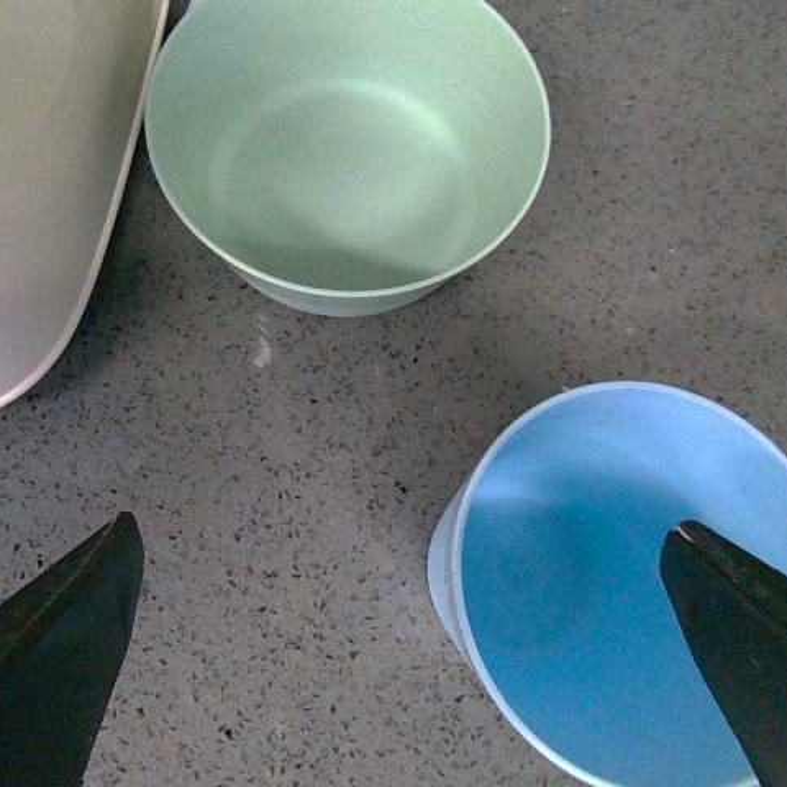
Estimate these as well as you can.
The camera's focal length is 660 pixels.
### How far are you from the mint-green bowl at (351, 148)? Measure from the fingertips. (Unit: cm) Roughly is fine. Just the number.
18

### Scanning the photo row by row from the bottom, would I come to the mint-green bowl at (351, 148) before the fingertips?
no

